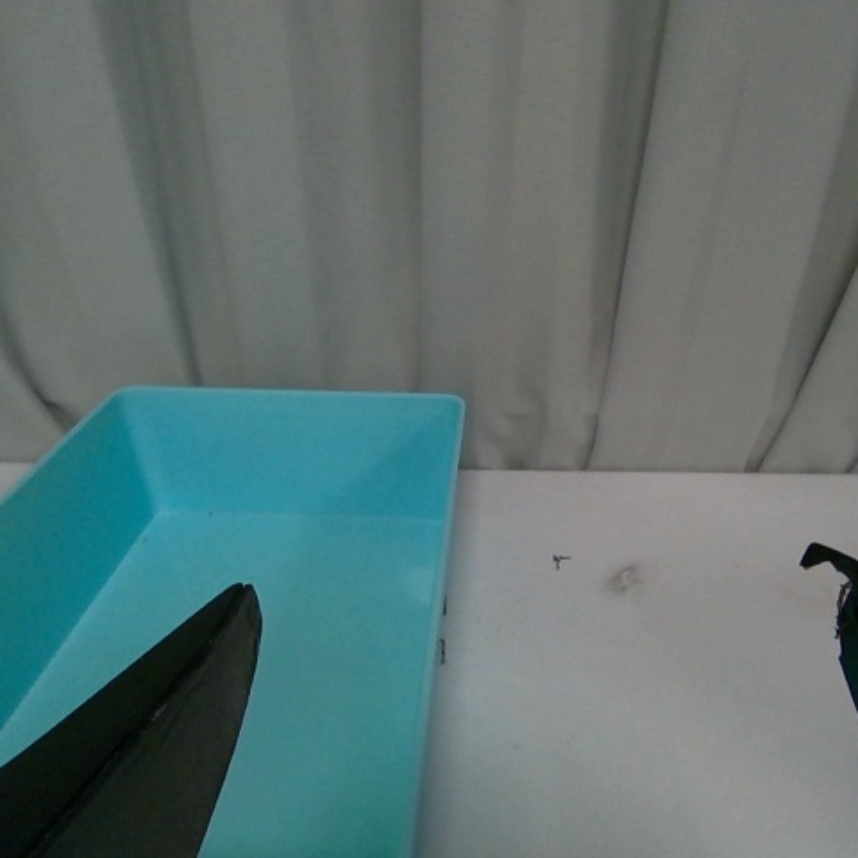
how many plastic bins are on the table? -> just one
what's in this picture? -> an empty turquoise plastic bin sits on a white table in front of a pale grey curtain, with dark gripper fingers poking in at the sides.
What is the depth gap between the gripper fingertips and the bin at x=276, y=395, along the approach direction only, in centimetres? Spell it out. -> Thirty-five centimetres.
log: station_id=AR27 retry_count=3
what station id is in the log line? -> AR27
